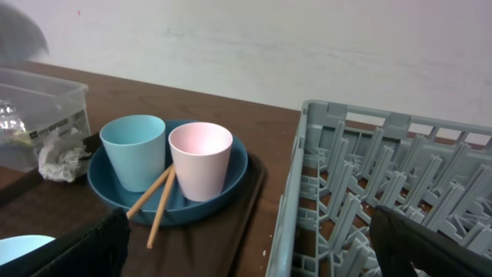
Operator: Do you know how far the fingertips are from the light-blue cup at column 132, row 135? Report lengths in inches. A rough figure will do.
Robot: 11 inches
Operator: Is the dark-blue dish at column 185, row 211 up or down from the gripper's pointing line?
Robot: down
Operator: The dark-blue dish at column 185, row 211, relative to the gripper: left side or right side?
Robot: left
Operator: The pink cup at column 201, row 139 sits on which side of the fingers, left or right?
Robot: left
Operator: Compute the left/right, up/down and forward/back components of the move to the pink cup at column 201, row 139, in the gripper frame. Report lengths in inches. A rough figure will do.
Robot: left by 2 inches, then down by 3 inches, then forward by 9 inches
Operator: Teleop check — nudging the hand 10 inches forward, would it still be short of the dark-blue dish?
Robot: no
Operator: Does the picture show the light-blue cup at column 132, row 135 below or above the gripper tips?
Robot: above
